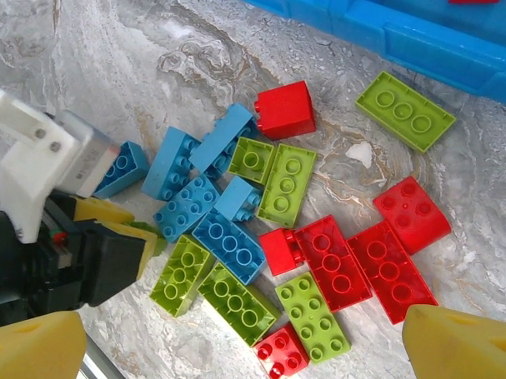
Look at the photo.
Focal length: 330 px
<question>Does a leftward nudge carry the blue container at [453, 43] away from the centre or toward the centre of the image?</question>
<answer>Toward the centre</answer>
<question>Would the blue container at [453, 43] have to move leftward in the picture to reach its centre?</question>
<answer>Yes</answer>
